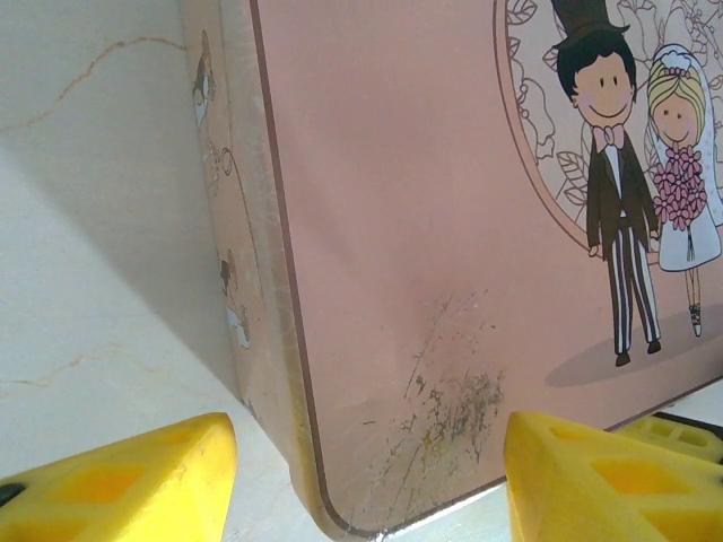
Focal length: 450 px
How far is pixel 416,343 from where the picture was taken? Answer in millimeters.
93 mm
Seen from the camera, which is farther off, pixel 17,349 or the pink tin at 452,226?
Pixel 17,349
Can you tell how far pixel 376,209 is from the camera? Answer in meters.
0.089 m
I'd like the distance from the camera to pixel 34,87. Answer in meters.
0.135 m
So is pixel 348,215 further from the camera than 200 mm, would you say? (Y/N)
N
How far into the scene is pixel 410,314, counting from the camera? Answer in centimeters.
9.3 cm
